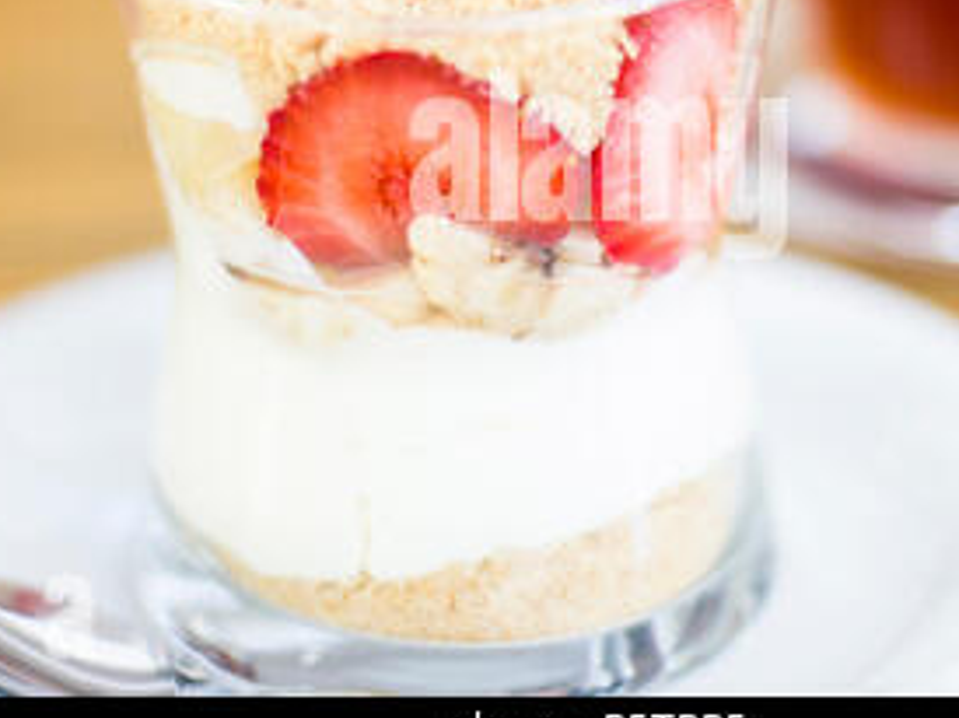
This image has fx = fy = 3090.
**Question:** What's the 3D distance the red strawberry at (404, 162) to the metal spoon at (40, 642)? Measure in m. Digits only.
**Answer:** 0.076

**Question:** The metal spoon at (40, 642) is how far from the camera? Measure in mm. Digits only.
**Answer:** 361

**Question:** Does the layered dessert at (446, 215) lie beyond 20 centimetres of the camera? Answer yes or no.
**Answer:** Yes.

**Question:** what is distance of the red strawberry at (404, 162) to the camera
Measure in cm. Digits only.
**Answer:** 33.3

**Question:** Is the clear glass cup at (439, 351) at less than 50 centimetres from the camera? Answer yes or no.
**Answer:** Yes.

